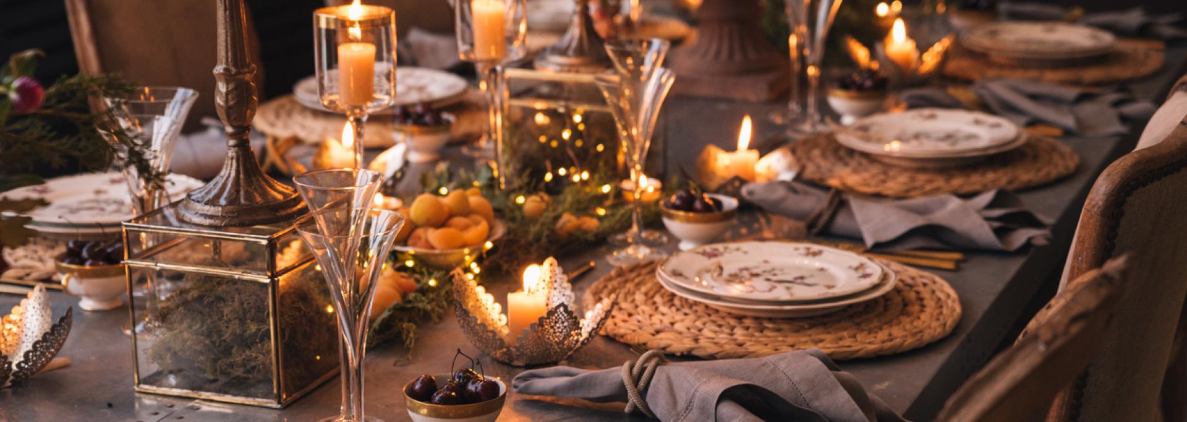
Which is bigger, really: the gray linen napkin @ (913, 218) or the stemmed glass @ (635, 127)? the gray linen napkin
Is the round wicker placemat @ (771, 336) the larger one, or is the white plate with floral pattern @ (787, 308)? the round wicker placemat
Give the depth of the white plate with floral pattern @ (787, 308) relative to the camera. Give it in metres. 1.79 meters
